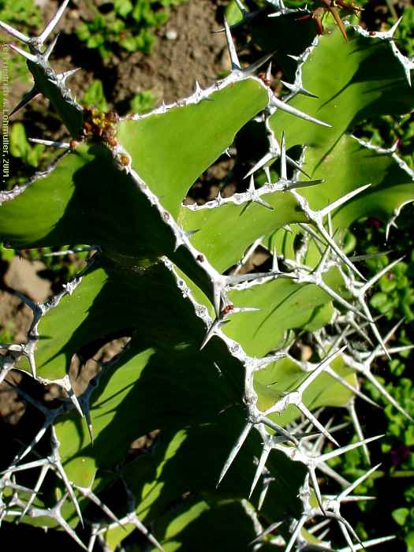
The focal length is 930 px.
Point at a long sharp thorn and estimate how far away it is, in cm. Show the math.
Pixel: (359, 430)
Edges: (351, 400), (370, 465)
Size in the image = sqrt((370 - 351)**2 + (465 - 400)**2) = 68 px
Real size ~ 2.6 cm
Distance = focal length * real size / size in the image = 930 * 2.6 / 68 = 35.6 cm
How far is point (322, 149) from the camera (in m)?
0.30
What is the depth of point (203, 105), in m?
0.22
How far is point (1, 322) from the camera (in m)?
0.43
